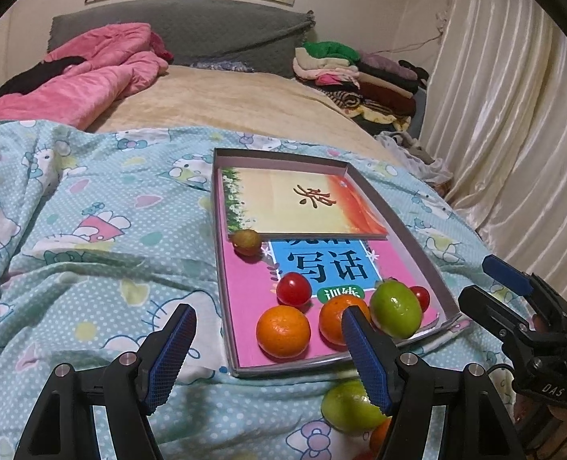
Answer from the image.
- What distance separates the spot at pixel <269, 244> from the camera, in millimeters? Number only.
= 251
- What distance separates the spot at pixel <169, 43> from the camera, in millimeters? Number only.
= 1277
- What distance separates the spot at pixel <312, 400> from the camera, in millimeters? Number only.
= 145
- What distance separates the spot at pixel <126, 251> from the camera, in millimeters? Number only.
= 172
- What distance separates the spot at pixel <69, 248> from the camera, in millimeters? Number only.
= 151
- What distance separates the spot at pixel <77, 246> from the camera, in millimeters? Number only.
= 155
